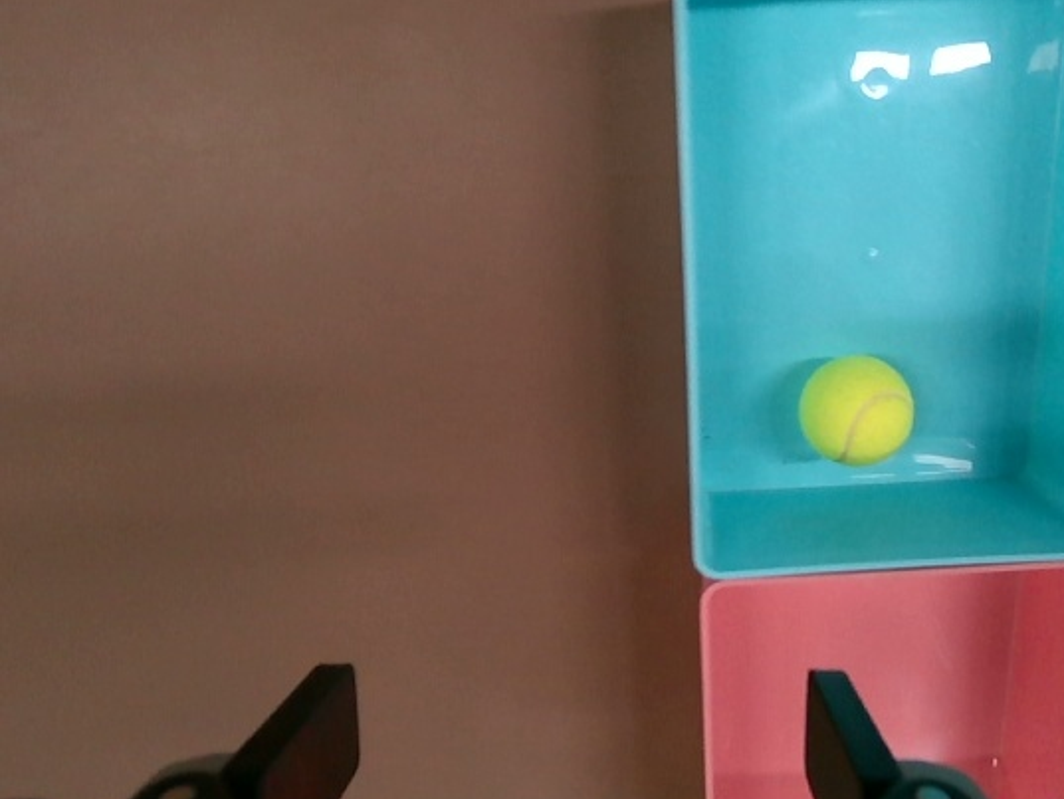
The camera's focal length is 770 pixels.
Check whether the ball measures more than 13 cm from side to side.

no

Farther one, the ball or the pink bin?

pink bin

